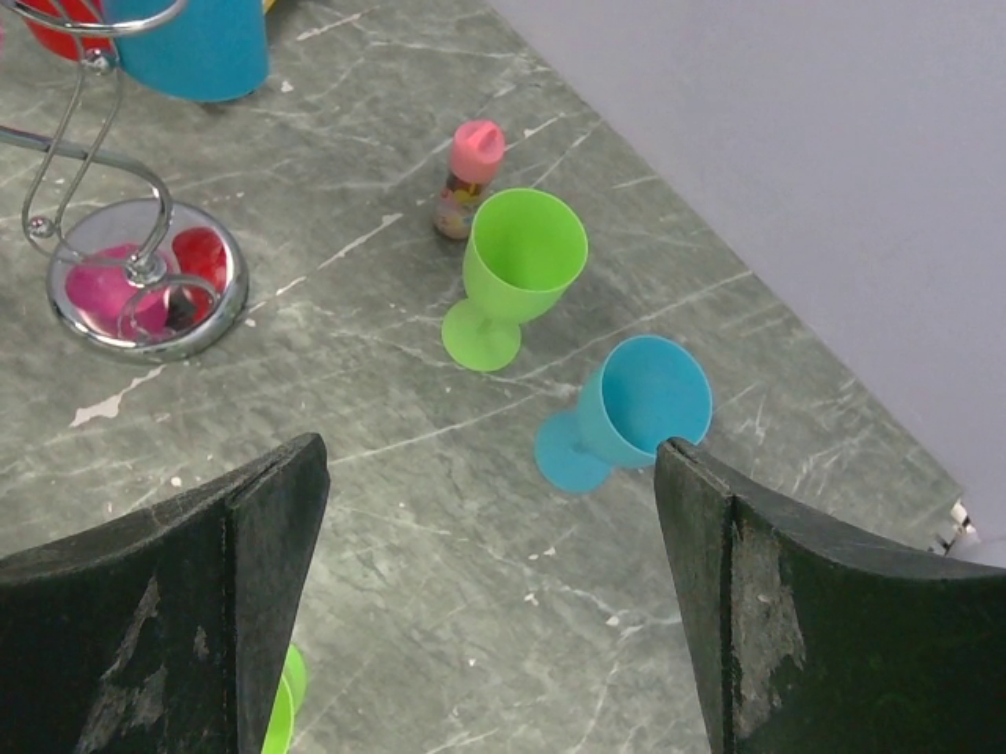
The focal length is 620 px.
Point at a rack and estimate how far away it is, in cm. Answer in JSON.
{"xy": [148, 275], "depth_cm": 48.4}
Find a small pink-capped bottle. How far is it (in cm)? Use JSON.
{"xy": [480, 142], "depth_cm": 48.5}
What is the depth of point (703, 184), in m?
0.664
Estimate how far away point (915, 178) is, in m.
0.504
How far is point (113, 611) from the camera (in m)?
0.067
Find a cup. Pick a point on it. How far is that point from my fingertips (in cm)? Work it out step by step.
Where the fingertips would meet: pixel (501, 442), depth ≈ 14.9 cm
Cup: pixel (525, 255), depth ≈ 48.3 cm
Forward = object depth - fingertip depth = 48.3 - 14.9 = 33.4 cm
Right of the fingertips ≈ 1.2 cm
Down from the fingertips ≈ -10.8 cm
Distance = √(forward² + right² + down²) = √(33.4² + 1.2² + (-10.8)²) = 35.1 cm
